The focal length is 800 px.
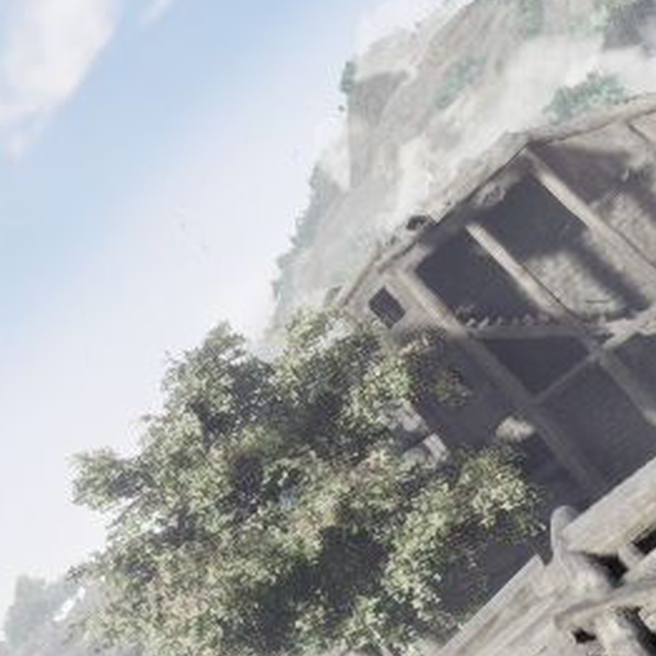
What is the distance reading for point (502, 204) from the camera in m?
24.1

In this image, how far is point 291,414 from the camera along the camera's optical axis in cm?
1830

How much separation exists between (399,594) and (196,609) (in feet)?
13.2

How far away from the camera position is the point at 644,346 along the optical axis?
78.1ft

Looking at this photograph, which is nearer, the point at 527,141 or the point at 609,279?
the point at 527,141

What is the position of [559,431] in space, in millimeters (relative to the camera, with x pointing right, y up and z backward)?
(5993, -2627, -22274)

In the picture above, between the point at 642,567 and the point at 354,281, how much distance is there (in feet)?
50.8

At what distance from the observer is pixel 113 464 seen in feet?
63.0

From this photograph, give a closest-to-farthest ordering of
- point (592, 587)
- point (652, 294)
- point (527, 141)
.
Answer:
1. point (592, 587)
2. point (527, 141)
3. point (652, 294)

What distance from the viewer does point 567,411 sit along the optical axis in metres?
24.4

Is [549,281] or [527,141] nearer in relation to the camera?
[527,141]

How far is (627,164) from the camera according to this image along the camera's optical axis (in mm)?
23497

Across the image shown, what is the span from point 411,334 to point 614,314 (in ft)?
19.4

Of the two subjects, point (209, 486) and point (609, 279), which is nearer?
point (209, 486)

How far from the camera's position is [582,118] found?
2345 cm

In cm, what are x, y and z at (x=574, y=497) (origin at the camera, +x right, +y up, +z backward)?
(646, -440, -2272)

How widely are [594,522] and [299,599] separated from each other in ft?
30.3

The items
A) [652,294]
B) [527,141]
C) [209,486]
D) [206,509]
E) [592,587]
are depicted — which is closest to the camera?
[592,587]

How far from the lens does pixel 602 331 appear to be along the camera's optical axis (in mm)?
21883

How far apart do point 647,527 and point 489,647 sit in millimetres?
2076

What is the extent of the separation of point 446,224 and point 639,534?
47.1 ft

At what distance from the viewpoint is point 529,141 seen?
21.6m

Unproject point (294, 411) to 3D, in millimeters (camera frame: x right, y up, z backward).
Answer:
(-901, -1930, -19472)
